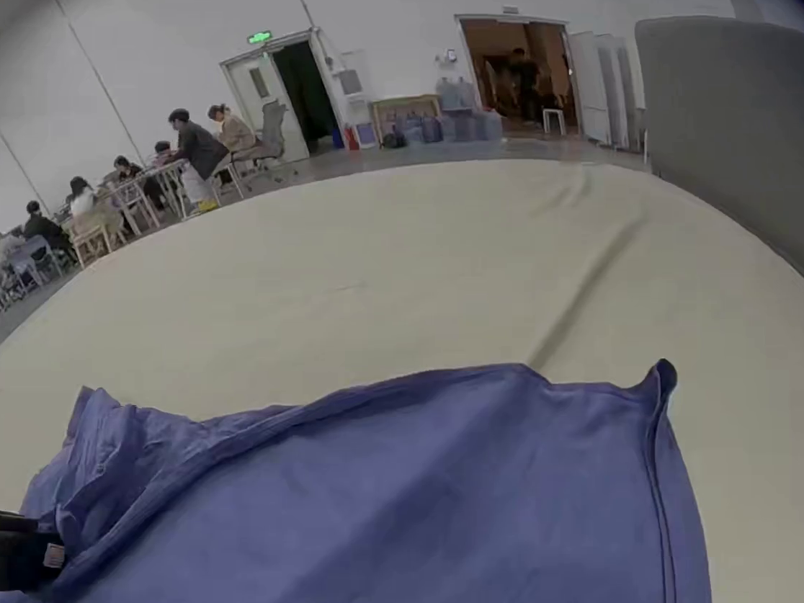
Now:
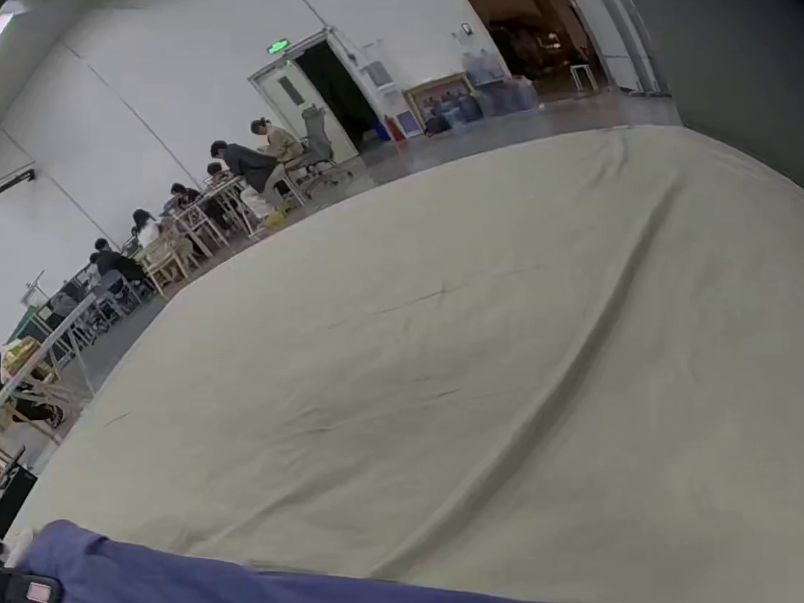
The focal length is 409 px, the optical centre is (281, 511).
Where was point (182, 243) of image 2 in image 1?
[113, 217]
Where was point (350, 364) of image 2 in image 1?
[237, 353]
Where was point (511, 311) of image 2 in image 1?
[435, 314]
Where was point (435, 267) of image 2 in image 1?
[356, 260]
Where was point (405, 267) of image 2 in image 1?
[322, 257]
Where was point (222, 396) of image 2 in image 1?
[96, 378]
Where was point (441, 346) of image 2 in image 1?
[346, 344]
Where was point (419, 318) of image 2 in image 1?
[326, 311]
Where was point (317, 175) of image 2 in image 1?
[262, 170]
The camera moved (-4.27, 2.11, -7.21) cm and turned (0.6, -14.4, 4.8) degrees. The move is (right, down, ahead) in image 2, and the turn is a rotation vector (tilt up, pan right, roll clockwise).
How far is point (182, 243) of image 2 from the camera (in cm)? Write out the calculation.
In image 1: (113, 217)
Lens distortion: too large to triangulate
Depth ≈ 473.8 cm
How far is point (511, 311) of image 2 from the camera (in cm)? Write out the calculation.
In image 1: (435, 314)
Lens distortion: too large to triangulate
Depth ≈ 38.0 cm
